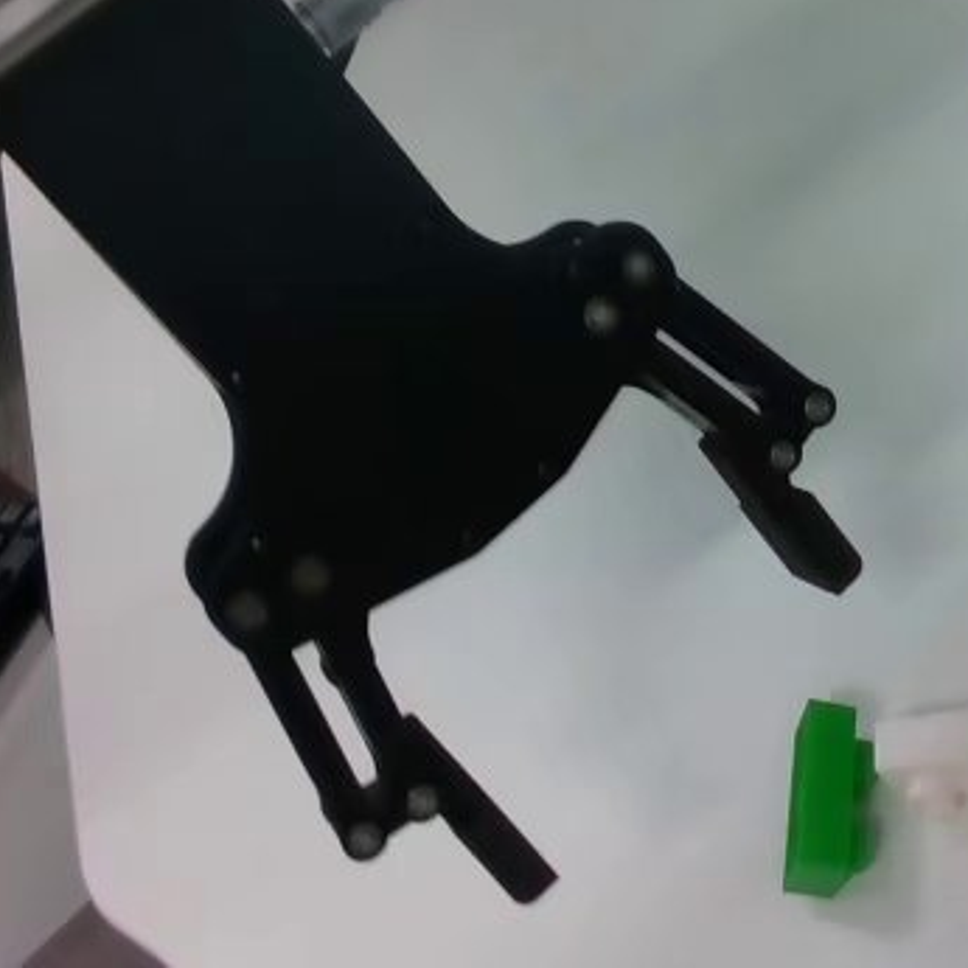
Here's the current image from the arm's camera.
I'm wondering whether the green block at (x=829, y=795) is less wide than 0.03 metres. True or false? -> true
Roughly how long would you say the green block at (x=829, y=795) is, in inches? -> 1.4 inches end to end.
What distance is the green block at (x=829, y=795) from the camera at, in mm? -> Somewhere near 308 millimetres.
